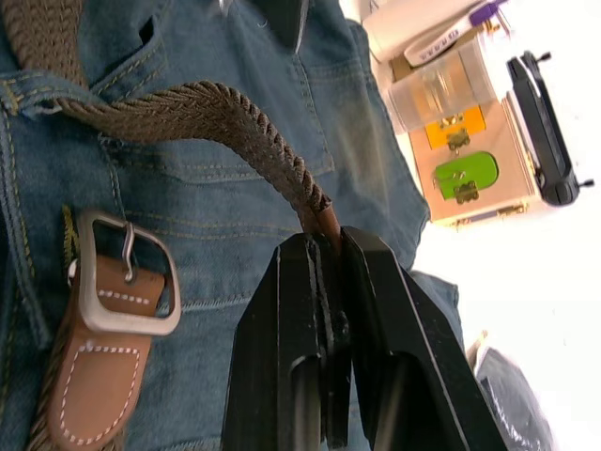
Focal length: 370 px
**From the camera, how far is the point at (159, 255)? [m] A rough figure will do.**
0.15

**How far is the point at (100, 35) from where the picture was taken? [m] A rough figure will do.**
0.16

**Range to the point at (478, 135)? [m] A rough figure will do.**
0.50

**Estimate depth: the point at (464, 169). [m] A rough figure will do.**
0.50

